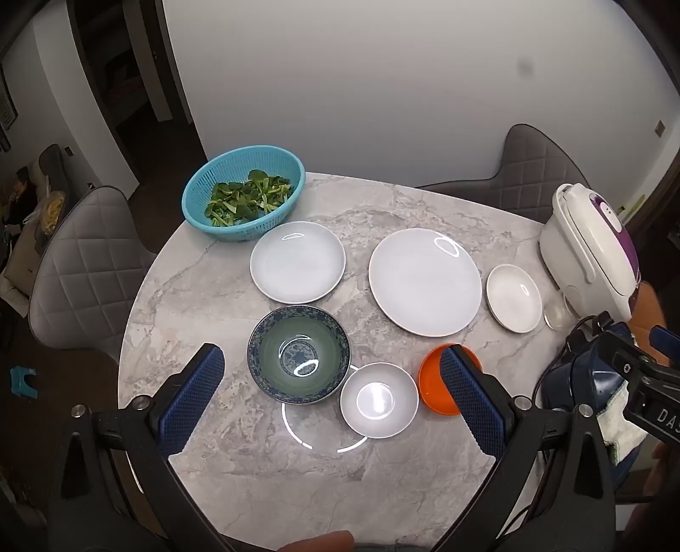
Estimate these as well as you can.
**Find the distance between the medium white plate at (x=298, y=261) and the camera.**
498mm.

**What's the depth of the turquoise plastic colander at (x=242, y=191) in this frame?**
547mm.

**Any idea how far the turquoise plastic colander at (x=242, y=191) is from the spot at pixel (x=344, y=82)?**
523mm.

**ok so the spot at pixel (x=352, y=286) and the small white bowl at (x=379, y=400), which one is further away from the camera in this shot**
The spot at pixel (x=352, y=286).

**distance the medium white plate at (x=298, y=261) and the spot at pixel (x=397, y=475)**
424mm.

